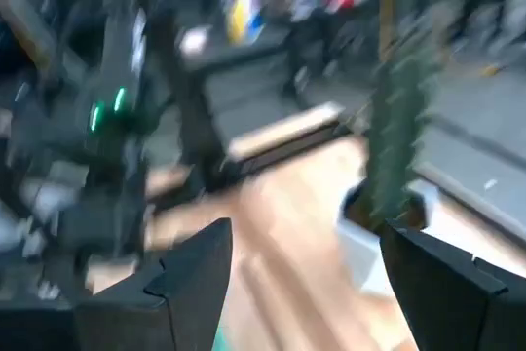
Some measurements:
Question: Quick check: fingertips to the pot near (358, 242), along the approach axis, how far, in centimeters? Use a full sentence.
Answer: Projected onto the approach axis, the distance from the fingertips to the pot near (358, 242) comes to 28.2 cm.

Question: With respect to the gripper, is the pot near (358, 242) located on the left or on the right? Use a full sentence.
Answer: To center on the pot near (358, 242), the arm must translate right.

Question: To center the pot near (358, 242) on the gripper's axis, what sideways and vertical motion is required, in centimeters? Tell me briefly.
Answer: Move the gripper 9.7 cm right and 18.4 cm down.

